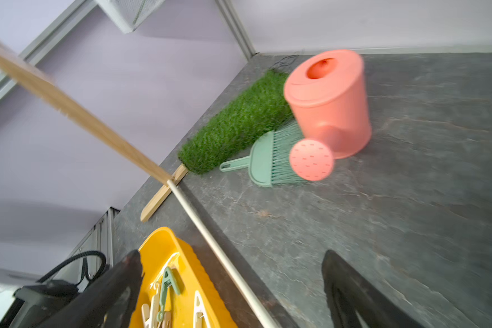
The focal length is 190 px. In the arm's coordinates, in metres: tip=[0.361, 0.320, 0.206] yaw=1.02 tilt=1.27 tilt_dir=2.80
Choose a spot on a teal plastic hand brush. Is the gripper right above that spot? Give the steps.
Teal plastic hand brush: at (262, 160)
Where the gripper would land: (325, 307)
Gap right in the picture ≈ -0.046 m
Gap up in the picture ≈ 0.217 m
Picture right, in the arm's axes = (cos(yaw), sin(yaw)) = (cos(1.02), sin(1.02)) = (0.523, 0.852)
Picture up, in the arm's axes = (-sin(yaw), cos(yaw)) = (-0.852, 0.523)
Move = gap right · picture right + gap up · picture up = -0.046 · (0.523, 0.852) + 0.217 · (-0.852, 0.523) = (-0.209, 0.074) m
Target = tip + move = (0.361, 0.320) + (-0.209, 0.074) = (0.152, 0.394) m
Distance to move = √((-0.209)² + 0.074²) = 0.222 m
Lined up (within 0.02 m)? 0.222 ≥ 0.02, so no
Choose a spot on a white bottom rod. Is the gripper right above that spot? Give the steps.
White bottom rod: at (218, 251)
Where the gripper would land: (325, 307)
Gap right in the picture ≈ -0.135 m
Gap up in the picture ≈ 0.071 m
Picture right, in the arm's axes = (cos(yaw), sin(yaw)) = (cos(1.02), sin(1.02)) = (0.523, 0.852)
Picture up, in the arm's axes = (-sin(yaw), cos(yaw)) = (-0.852, 0.523)
Move = gap right · picture right + gap up · picture up = -0.135 · (0.523, 0.852) + 0.071 · (-0.852, 0.523) = (-0.131, -0.078) m
Target = tip + move = (0.361, 0.320) + (-0.131, -0.078) = (0.230, 0.242) m
Distance to move = √((-0.131)² + (-0.078)²) = 0.152 m
Lined up (within 0.02 m)? 0.152 ≥ 0.02, so no
